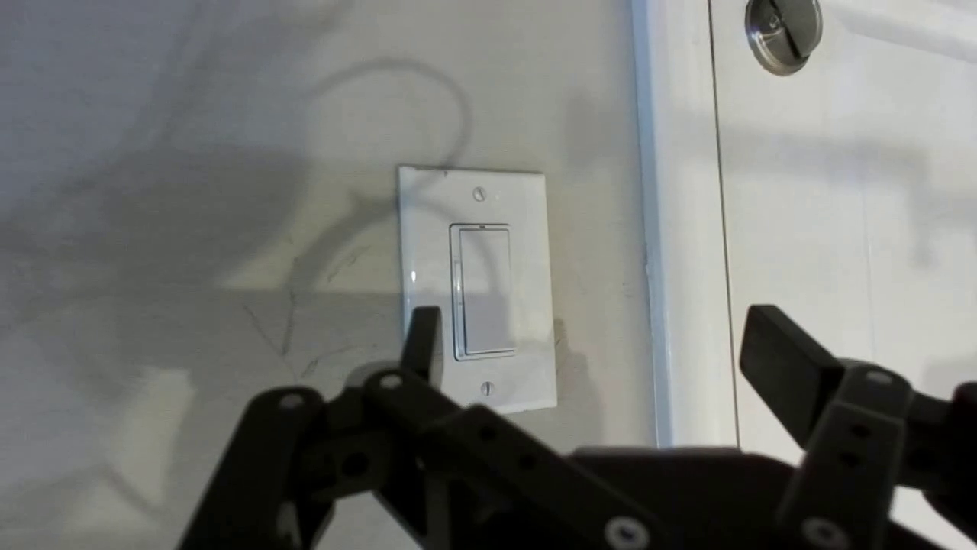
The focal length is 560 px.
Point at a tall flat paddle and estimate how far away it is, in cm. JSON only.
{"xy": [485, 290], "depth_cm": 27.7}
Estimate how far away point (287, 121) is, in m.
0.252
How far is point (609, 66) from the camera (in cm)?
32.6
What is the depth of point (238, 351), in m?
0.239
